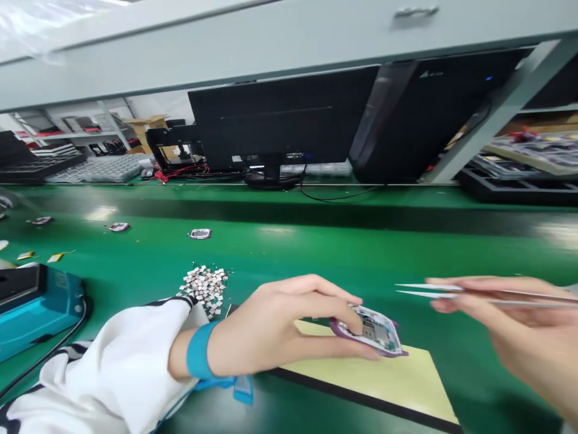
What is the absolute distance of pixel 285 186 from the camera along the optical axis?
2.130 feet

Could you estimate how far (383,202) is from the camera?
61.3 cm

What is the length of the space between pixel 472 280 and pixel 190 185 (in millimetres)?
698

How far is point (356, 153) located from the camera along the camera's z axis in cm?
71.8

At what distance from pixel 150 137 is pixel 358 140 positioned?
2.307ft

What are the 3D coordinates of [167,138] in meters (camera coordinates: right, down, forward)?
(-0.422, -0.376, 0.582)

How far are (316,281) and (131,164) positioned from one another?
3.221 ft

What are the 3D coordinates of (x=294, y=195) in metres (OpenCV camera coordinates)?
(0.014, -0.090, 0.622)

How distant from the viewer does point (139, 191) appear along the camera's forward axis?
669 mm

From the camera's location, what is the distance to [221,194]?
0.658 metres

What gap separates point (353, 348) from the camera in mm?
140

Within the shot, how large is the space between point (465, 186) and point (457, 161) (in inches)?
4.32

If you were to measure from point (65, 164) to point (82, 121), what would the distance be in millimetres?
2342

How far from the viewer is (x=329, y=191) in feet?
2.078

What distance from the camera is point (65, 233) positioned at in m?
0.382

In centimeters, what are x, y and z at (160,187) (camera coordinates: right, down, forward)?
(-51.3, -16.3, 65.4)

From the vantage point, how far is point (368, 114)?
2.102 feet
